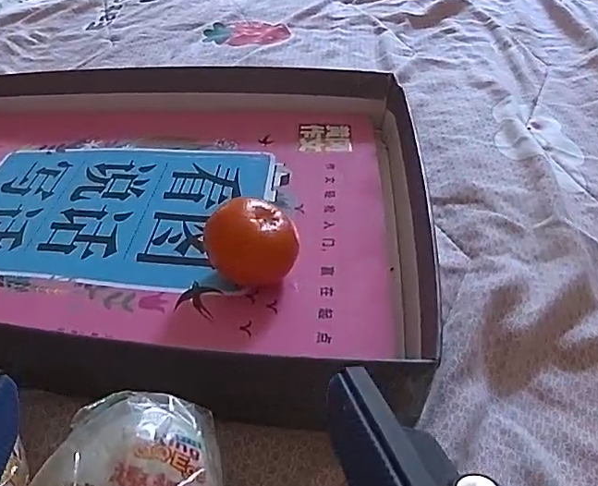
**Question:** What depth does the camera see pixel (168, 458) at?
**Answer:** 5.1 inches

**Question:** Which is farther from the spot the photo was taken from, pixel (415, 175) or pixel (516, 382)?
**Answer:** pixel (415, 175)

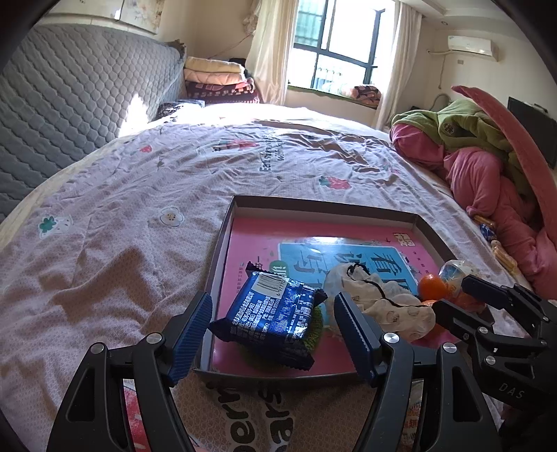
**Question:** What depth does the camera see pixel (256, 234) at?
**Answer:** 10.4 inches

**Question:** Which is farther from the spot the photo was taken from, pixel (297, 116) or pixel (245, 174)?
**Answer:** pixel (297, 116)

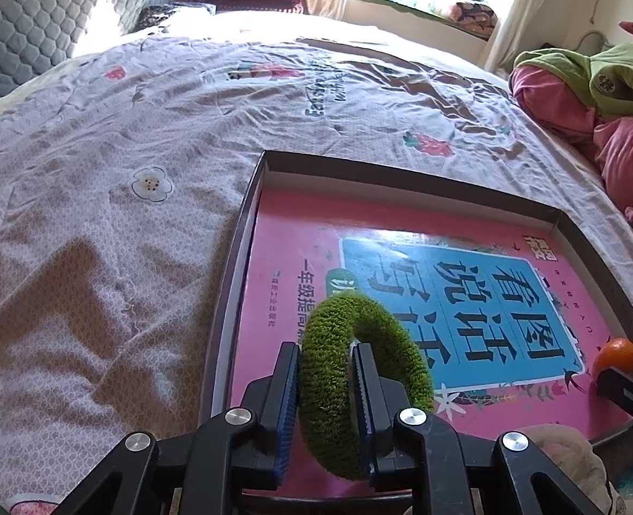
**Question:** What depth does the camera see pixel (490, 449) at?
**Answer:** 2.5 inches

**Question:** Which is farther from the spot the photo was taken from, pixel (532, 117) or pixel (92, 155)?
**Answer:** pixel (532, 117)

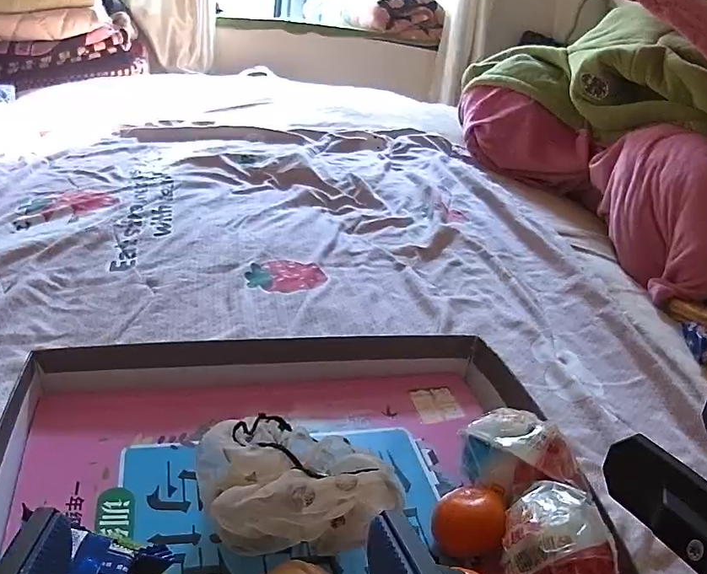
**Question:** What depth does the camera see pixel (436, 294) at?
**Answer:** 18.9 inches

**Question:** Which is farther from the spot the photo was taken from, pixel (23, 337) or pixel (428, 535)?
**Answer:** pixel (23, 337)

